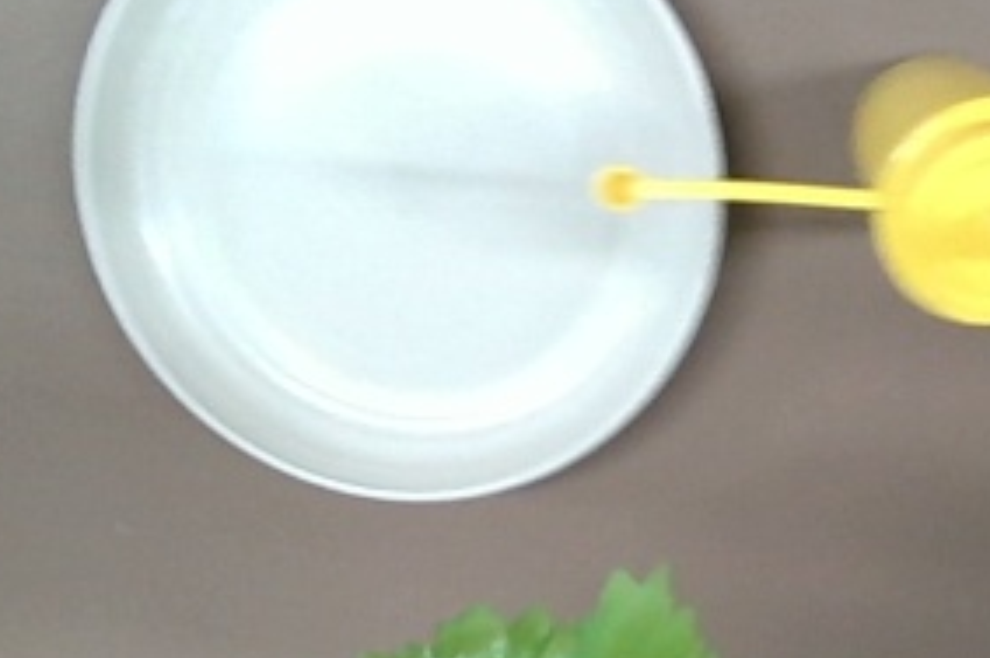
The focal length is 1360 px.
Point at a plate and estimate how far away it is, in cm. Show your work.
Location: (365, 71)
Edge pixels: (75, 171), (718, 171)
Size in pixels = 718 - 75 = 643 px
Actual size ≈ 20.0 cm
Depth = focal length · actual size / size in pixels = 1360 · 20.0 / 643 = 42.3 cm
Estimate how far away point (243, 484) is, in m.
0.47
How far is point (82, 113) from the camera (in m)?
0.41
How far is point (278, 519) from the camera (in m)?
0.47
